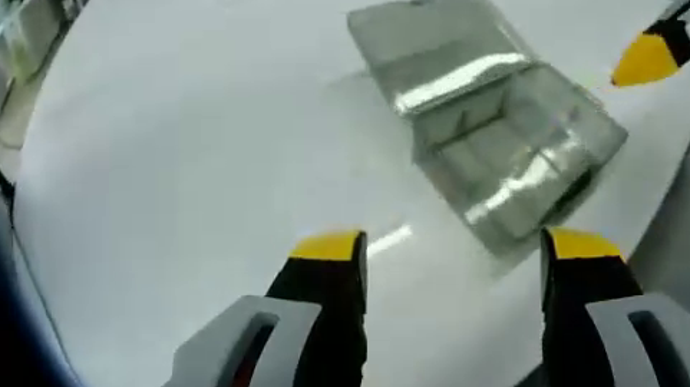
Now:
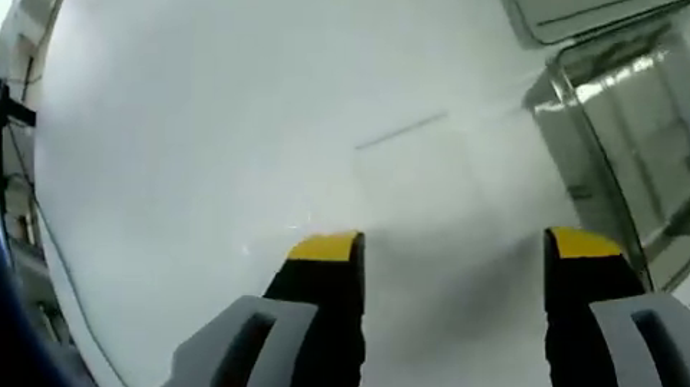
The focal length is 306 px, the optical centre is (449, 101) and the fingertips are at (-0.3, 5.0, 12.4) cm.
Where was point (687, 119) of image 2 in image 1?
[540, 146]
